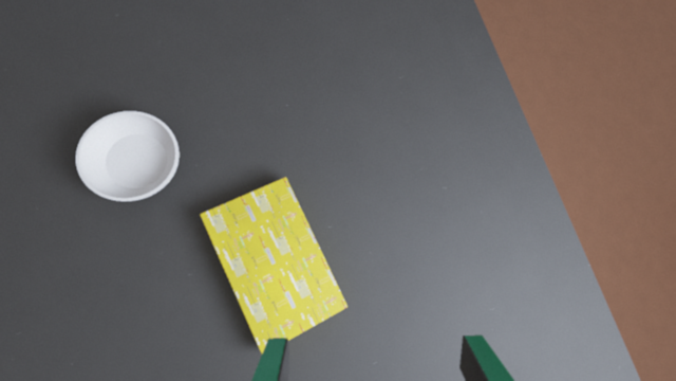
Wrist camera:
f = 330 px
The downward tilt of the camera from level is 75°.
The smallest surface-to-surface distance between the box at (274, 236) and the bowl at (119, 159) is 2 inches.
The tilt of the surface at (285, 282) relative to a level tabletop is 0°.
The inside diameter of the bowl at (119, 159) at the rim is 4 inches.
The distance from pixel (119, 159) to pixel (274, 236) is 8 inches.
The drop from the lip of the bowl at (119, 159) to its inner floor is 1 inch.
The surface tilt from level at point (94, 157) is 46°.
